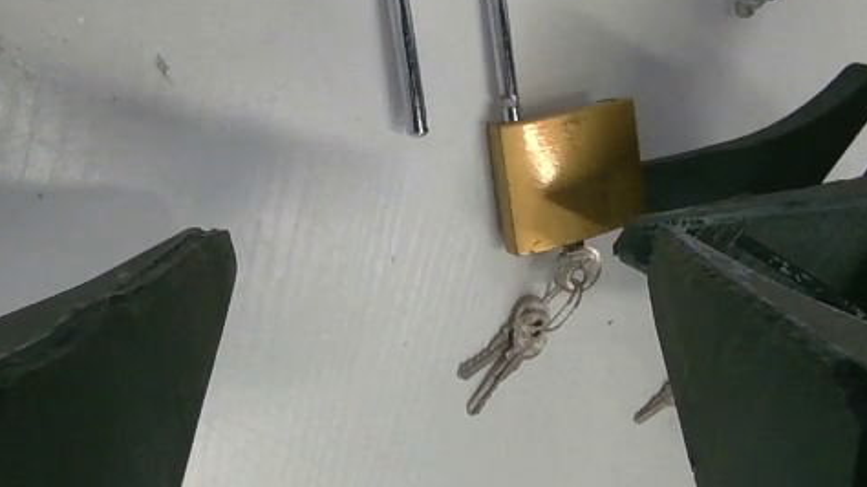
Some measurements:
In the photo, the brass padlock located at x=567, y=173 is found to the right of the gripper.
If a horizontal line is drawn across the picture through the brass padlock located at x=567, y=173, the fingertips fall below it.
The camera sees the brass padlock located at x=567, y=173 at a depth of 9.6 inches.
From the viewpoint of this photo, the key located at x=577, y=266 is 10.8 inches away.
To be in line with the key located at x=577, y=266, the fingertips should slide 2.1 inches right.
